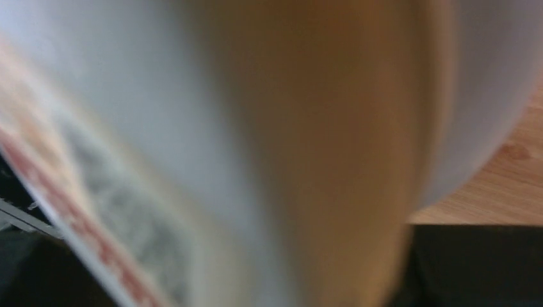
Please determine whether point (475, 184) is closer to the camera than point (417, 284). Format: JSON
Answer:
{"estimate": false}
depth check: point (70, 266) beyond point (476, 185)? Format: JSON
Answer:
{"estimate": false}
From where this photo was taken, how far away is point (414, 284) (cm)? Format: JSON
Answer:
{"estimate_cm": 3.0}
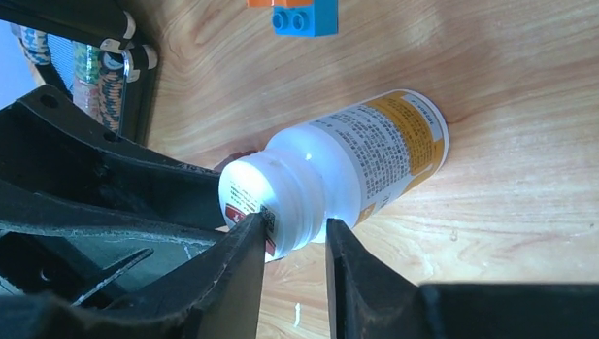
Please determine whether point (307, 169) is closer to the camera than point (432, 190). Format: JSON
Answer:
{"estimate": true}
depth check: point (340, 157) beyond point (581, 270)? Format: JSON
Answer:
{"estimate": false}
From where this photo was taken, how far away is point (160, 196) (cm)? Format: JSON
Answer:
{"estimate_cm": 19.7}
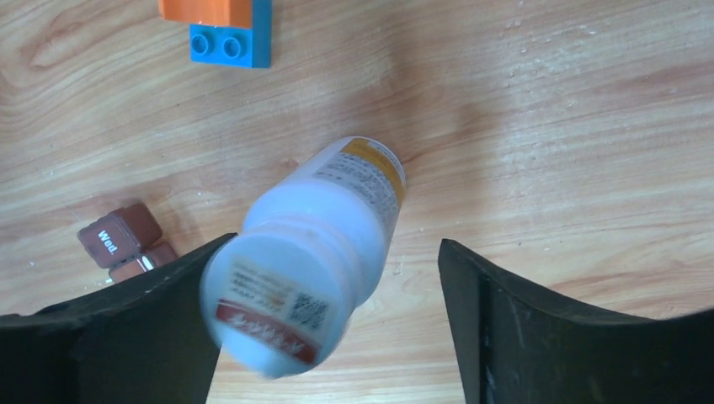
Please determine whether point (547, 164) is closer to the camera than point (312, 219). Format: JSON
Answer:
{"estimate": false}
depth check: point (582, 91) beyond point (392, 279)? Format: JSON
Answer:
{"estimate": false}
From where this photo was taken, how far away is point (439, 328) (cm)? Format: JSON
Answer:
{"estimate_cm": 21.2}
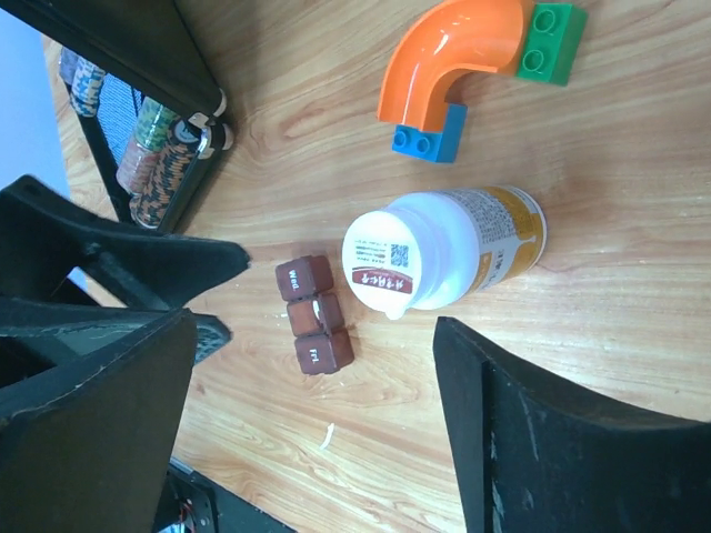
Please determine whether point (603, 198) is closer to the camera than point (483, 242). Format: JSON
Answer:
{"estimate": false}
depth check: point (500, 257) beyond point (413, 480)? Format: JSON
Answer:
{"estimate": false}
From where this photo was taken, how far away is point (643, 132) (cm)? Format: JSON
Answer:
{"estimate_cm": 21.0}
